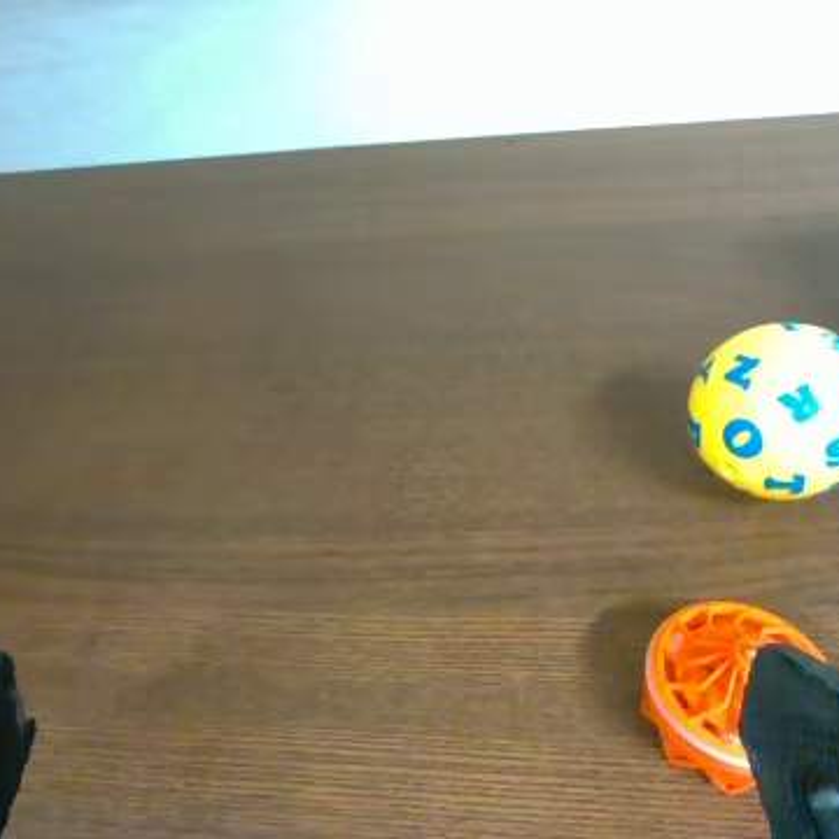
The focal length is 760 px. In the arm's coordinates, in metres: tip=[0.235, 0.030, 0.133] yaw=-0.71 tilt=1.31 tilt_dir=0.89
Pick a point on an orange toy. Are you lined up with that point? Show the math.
Orange toy: pixel (711, 632)
Where the gripper would land if lowered straight down: below the image
Offset right in the image: about 0.085 m
Offset up in the image: about 0.079 m
Image right, in the arm's axes = (cos(yaw), sin(yaw)) = (cos(-0.71), sin(-0.71)) = (0.758, -0.652)
Image up, in the arm's axes = (-sin(yaw), cos(yaw)) = (0.652, 0.758)
Move = offset right * image right + offset up * image up = 0.085 * (0.758, -0.652) + 0.079 * (0.652, 0.758) = (0.116, 0.004) m
Goal = tip + move = (0.235, 0.030) + (0.116, 0.004) = (0.351, 0.034) m
Distance to move = sqrt(0.116^2 + 0.004^2) = 0.116 m
Lined up (within 0.02 m)? 0.116 >= 0.02, so no
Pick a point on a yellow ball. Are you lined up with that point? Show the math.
Yellow ball: pixel (786, 395)
Where the gripper would land if lowered straight down: below the image
Offset right in the image: about 0.125 m
Offset up in the image: about 0.148 m
Image right, in the arm's axes = (cos(yaw), sin(yaw)) = (cos(-0.71), sin(-0.71)) = (0.758, -0.652)
Image up, in the arm's axes = (-sin(yaw), cos(yaw)) = (0.652, 0.758)
Move = offset right * image right + offset up * image up = 0.125 * (0.758, -0.652) + 0.148 * (0.652, 0.758) = (0.191, 0.031) m
Goal = tip + move = (0.235, 0.030) + (0.191, 0.031) = (0.426, 0.061) m
Distance to move = sqrt(0.191^2 + 0.031^2) = 0.193 m
Lined up (within 0.02 m)? 0.193 >= 0.02, so no
